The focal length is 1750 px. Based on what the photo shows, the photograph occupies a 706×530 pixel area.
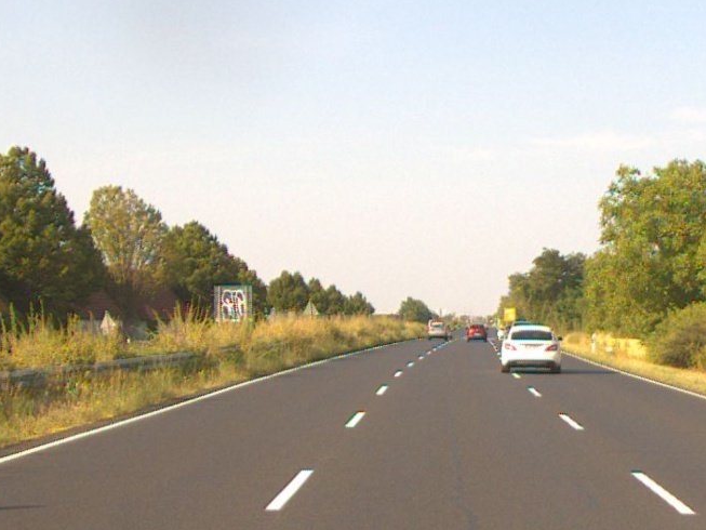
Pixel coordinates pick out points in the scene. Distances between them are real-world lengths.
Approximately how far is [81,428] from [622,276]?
175 feet

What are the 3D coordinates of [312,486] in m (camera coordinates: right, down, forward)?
(-0.38, 2.03, 16.78)

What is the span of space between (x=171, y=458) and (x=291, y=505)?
5.63 meters

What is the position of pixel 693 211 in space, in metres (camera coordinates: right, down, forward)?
(15.54, -2.32, 78.82)

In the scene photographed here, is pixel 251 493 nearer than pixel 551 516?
No

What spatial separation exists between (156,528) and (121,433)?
11417mm

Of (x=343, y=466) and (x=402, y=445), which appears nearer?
(x=343, y=466)

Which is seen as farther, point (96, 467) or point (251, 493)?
point (96, 467)

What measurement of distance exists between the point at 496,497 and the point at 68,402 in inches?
608

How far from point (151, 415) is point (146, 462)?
981cm

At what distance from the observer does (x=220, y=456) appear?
67.6ft

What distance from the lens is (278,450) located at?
71.0 feet

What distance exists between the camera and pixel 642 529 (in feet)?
44.0

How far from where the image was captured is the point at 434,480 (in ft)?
56.7

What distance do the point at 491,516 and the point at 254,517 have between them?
192 centimetres

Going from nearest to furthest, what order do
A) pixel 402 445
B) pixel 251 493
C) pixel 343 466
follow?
pixel 251 493
pixel 343 466
pixel 402 445

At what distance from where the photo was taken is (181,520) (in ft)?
46.0

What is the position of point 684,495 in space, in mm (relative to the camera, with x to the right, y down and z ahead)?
(3072, 2041, 15945)

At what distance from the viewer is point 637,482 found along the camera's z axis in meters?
16.7

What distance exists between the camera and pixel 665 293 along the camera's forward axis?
78.5m

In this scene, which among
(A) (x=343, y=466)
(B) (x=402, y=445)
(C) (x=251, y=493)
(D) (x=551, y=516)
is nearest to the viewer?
(D) (x=551, y=516)

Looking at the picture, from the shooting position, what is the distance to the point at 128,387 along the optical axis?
109 ft

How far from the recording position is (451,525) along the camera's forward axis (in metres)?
13.5
